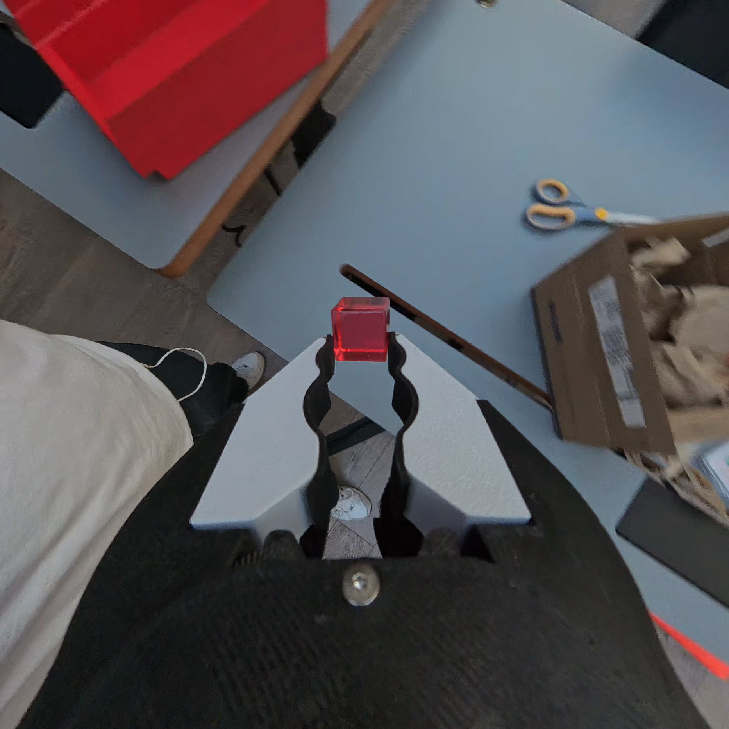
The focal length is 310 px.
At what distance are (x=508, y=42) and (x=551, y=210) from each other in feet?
1.008

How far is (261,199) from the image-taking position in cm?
133.7

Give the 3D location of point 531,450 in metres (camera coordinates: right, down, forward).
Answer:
(0.042, 0.021, 0.078)

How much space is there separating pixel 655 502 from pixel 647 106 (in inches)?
23.94

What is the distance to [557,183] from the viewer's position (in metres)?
0.483

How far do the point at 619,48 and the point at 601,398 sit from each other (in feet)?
1.958

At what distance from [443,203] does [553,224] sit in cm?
17.2

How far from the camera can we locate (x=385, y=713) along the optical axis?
0.038 m

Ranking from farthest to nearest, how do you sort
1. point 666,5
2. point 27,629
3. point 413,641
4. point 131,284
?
point 131,284 > point 666,5 > point 27,629 > point 413,641

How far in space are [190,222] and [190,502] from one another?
0.431 m

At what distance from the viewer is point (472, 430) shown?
0.084 meters

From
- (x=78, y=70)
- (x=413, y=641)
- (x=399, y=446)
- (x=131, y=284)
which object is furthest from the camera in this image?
(x=131, y=284)

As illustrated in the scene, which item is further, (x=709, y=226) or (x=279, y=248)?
(x=279, y=248)

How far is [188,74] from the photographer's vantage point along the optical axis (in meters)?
0.315

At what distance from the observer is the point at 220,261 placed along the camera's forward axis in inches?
51.43

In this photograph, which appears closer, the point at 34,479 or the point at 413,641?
the point at 413,641

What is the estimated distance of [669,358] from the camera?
13.58 inches

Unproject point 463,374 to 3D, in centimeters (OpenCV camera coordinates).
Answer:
(14.6, 1.4, 46.6)

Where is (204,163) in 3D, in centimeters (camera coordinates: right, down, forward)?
(-20.5, -25.7, 40.5)

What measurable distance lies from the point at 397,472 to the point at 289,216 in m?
0.519

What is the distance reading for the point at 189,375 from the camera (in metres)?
0.539

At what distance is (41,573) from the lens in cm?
22.5

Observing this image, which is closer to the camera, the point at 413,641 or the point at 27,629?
the point at 413,641
